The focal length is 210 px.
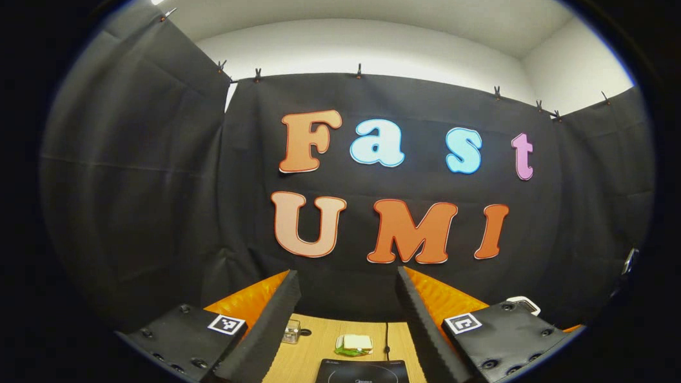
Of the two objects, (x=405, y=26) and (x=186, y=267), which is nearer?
(x=186, y=267)

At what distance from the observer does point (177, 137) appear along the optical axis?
57.1 cm

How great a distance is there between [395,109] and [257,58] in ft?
3.177

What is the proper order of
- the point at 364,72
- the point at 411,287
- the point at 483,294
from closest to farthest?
the point at 411,287 → the point at 483,294 → the point at 364,72

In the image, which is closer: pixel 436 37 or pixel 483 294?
pixel 483 294

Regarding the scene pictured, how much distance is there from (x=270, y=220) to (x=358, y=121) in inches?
24.75

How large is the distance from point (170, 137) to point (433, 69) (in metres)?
1.409

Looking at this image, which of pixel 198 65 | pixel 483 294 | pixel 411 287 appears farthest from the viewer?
pixel 483 294

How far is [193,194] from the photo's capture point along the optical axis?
709 mm

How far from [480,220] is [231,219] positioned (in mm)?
1142

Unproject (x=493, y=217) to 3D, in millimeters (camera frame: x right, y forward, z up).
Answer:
(697, 749, -150)

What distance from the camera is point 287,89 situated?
878mm

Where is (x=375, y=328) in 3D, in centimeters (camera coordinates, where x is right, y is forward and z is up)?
(14.9, 71.8, -69.7)

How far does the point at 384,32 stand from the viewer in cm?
99.9

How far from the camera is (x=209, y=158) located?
81.2 centimetres

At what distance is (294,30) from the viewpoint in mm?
1024

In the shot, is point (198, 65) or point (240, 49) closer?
point (198, 65)

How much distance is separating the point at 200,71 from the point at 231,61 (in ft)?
2.022

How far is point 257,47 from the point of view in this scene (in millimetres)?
1003

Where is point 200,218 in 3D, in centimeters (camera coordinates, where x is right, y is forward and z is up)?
(-61.2, 75.1, -14.4)

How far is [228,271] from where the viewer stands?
0.869 meters

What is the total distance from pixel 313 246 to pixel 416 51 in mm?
1438

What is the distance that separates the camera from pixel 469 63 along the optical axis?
0.967 m
